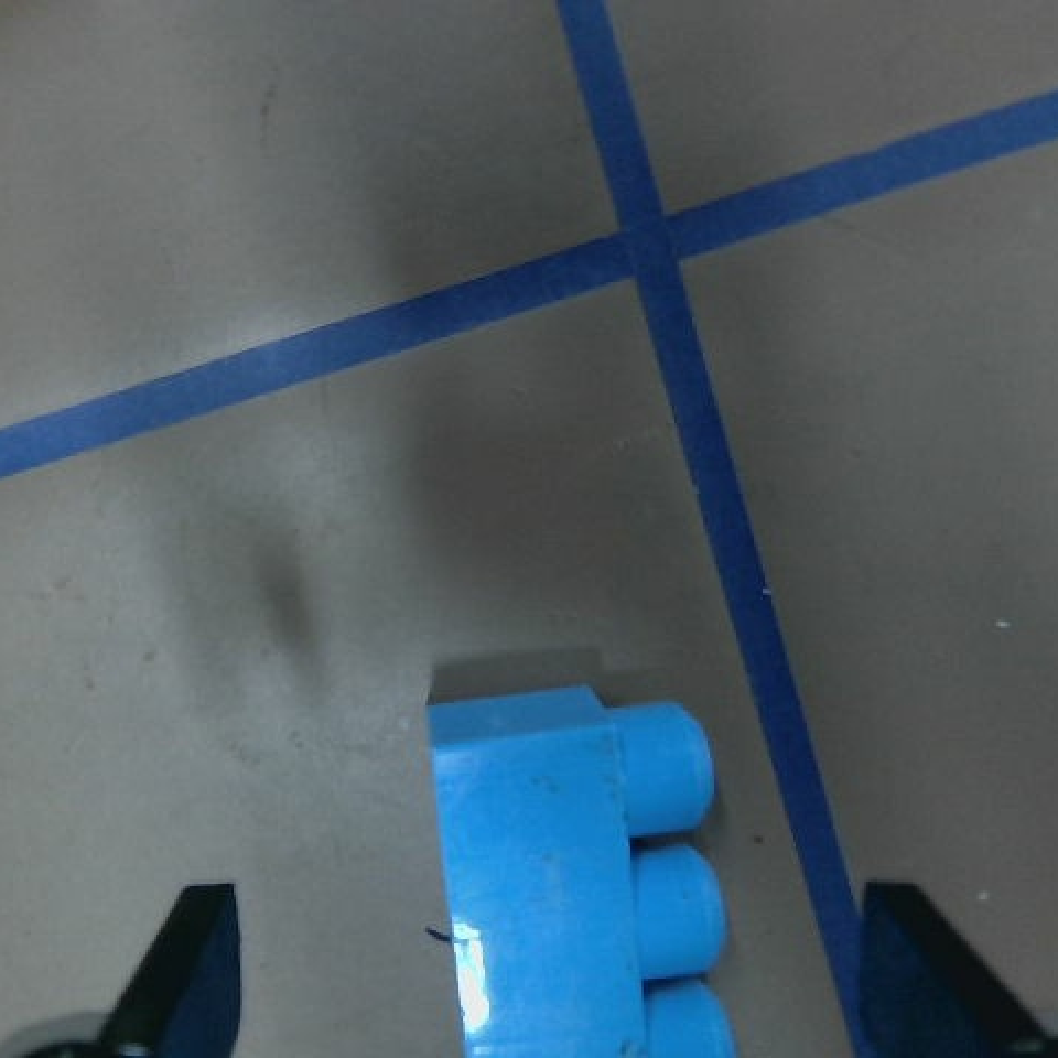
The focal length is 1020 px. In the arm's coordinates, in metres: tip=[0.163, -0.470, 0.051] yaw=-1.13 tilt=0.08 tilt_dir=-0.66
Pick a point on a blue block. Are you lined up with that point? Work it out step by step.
Blue block: pixel (587, 935)
Where the gripper would land: (528, 812)
Offset right in the image ≈ 0.011 m
Offset up in the image ≈ -0.025 m
Image right, in the arm's axes = (cos(yaw), sin(yaw)) = (cos(-1.13), sin(-1.13)) = (0.427, -0.904)
Image up, in the arm's axes = (-sin(yaw), cos(yaw)) = (0.904, 0.427)
Move = offset right × image right + offset up × image up = 0.011 × (0.427, -0.904) + (-0.025) × (0.904, 0.427) = (-0.018, -0.021) m
Target = tip + move = (0.163, -0.470) + (-0.018, -0.021) = (0.145, -0.491) m
Length of the move = √((-0.018)² + (-0.021)²) = 0.028 m
Lined up (within 0.02 m)? 0.028 ≥ 0.02, so no
